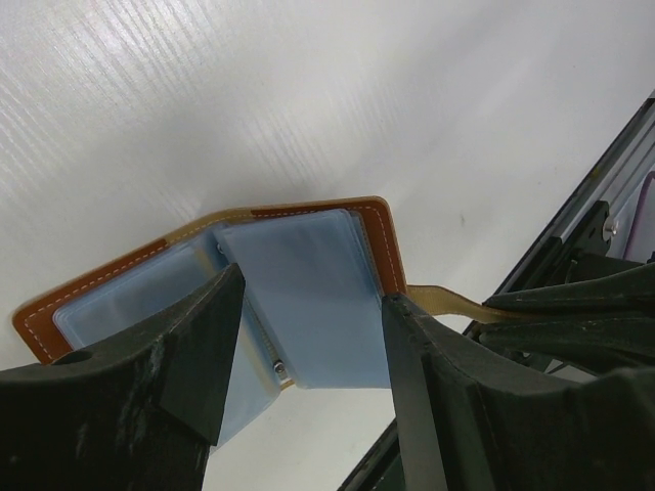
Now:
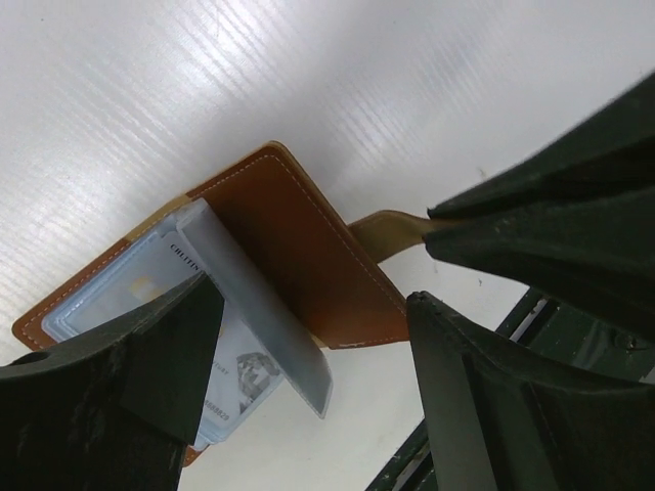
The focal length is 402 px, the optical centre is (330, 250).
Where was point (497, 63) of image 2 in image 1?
[486, 137]
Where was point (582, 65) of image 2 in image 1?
[529, 153]
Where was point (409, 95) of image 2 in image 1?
[432, 145]
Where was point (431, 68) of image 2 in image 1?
[449, 127]
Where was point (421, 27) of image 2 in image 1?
[449, 94]
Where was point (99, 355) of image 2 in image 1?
on the gripper
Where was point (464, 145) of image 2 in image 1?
[456, 194]
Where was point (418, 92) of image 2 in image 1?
[437, 144]
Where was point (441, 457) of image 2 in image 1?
on the gripper
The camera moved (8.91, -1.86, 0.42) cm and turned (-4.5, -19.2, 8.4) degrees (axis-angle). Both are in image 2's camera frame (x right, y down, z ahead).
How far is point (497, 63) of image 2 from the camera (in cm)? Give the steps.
In image 1: (486, 137)
Lens distortion: small
Without the rotation = (486, 137) rotated by (4.5, 19.2, -8.4) degrees = (653, 34)
Shift in x = 653 − 497 = 156 px
Pixels from centre = 653 − 330 = 323 px
Depth = (focal length × move right − pixels from centre × move ahead) / shift = (402 × 8.91 − 323 × 0.42) / 156 = (3581.82 − 135.66) / 156 = 3446.16 / 156 = 22.1 cm
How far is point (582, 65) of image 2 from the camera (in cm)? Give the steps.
In image 1: (529, 153)
Lens distortion: small
Without the rotation = (529, 153) rotated by (4.5, 19.2, -8.4) degrees = (723, 38)
Shift in x = 723 − 582 = 141 px
Pixels from centre = 723 − 330 = 393 px
Depth = (focal length × move right − pixels from centre × move ahead) / shift = (402 × 8.91 − 393 × 0.42) / 141 = (3581.82 − 165.06) / 141 = 3416.76 / 141 = 24.2 cm
